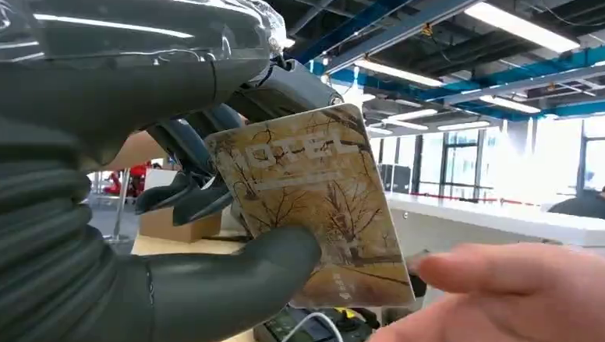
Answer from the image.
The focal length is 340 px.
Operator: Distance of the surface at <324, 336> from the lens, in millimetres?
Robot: 464 millimetres
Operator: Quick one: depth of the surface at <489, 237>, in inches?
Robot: 21.0 inches
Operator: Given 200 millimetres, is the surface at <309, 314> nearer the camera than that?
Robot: No
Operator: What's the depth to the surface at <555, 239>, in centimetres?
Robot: 29.0 centimetres
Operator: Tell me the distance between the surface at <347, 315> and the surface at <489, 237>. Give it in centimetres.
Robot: 26.4 centimetres
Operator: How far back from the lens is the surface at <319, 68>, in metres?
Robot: 4.661 metres
